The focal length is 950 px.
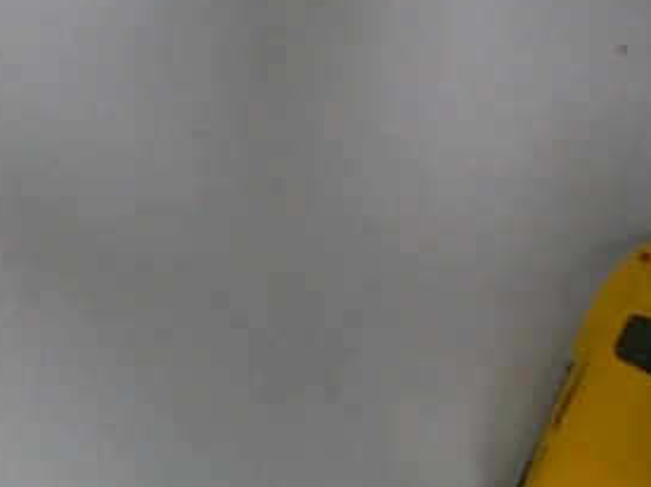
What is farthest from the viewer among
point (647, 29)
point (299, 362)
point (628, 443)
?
point (299, 362)

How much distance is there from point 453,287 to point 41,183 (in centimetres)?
13.5

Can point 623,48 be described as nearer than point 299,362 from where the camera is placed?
Yes

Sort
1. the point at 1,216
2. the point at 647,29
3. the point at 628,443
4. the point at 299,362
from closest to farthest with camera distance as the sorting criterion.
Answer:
the point at 628,443
the point at 647,29
the point at 299,362
the point at 1,216

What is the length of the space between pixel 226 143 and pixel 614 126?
0.347 ft

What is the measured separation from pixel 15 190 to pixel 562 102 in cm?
17.1

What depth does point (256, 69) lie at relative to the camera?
0.263 m

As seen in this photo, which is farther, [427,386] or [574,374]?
[427,386]

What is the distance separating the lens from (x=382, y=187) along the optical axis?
250 mm

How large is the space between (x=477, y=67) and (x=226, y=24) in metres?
0.072

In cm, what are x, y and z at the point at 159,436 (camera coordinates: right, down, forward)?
(-5.0, 5.9, 28.6)

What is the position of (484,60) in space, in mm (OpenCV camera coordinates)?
(39, -45, 237)

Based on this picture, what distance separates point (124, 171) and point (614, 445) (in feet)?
0.541

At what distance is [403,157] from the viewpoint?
0.247 metres

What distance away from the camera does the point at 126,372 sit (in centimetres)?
29.0

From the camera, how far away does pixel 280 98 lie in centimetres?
26.1

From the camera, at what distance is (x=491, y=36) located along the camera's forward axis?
236 mm

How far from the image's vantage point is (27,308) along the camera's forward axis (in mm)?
304

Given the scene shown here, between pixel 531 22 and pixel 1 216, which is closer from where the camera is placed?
pixel 531 22

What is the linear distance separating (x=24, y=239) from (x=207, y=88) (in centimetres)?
8.1

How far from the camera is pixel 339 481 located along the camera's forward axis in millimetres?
261

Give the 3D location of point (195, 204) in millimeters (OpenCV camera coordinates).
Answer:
(-37, -11, 274)

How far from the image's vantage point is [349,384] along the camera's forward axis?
0.258 metres
